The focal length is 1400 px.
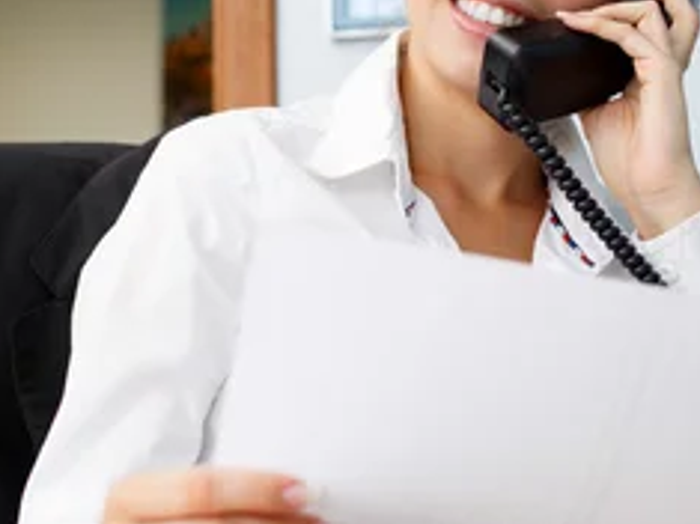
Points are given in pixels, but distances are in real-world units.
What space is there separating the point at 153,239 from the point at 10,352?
0.44ft

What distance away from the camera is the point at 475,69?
48.2 inches

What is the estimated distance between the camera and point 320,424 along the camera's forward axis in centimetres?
57

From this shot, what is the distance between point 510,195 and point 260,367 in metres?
0.80

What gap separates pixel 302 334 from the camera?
0.54 meters

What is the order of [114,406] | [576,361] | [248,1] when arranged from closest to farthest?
[576,361] → [114,406] → [248,1]

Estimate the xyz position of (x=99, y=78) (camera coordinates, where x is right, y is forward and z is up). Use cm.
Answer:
(-80, 443, 58)

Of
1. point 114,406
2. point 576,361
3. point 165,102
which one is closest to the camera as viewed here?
point 576,361

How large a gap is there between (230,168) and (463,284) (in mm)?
588

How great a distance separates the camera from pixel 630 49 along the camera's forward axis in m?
1.19

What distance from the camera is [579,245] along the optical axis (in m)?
1.25

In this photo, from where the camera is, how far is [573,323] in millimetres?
534

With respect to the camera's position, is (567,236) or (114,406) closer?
(114,406)

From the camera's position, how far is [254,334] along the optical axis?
55 centimetres

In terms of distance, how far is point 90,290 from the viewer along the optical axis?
0.98 metres

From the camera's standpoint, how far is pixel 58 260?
105 cm

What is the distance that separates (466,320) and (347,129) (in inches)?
26.8

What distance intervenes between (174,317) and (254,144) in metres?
0.21

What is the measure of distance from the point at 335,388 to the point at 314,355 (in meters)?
0.02

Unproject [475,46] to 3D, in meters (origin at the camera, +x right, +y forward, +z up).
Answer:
(0.11, 1.22, 0.19)

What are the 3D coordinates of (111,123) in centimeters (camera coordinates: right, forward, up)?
(-75, 440, 44)

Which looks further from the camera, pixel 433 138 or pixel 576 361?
pixel 433 138

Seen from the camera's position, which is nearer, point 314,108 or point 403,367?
point 403,367
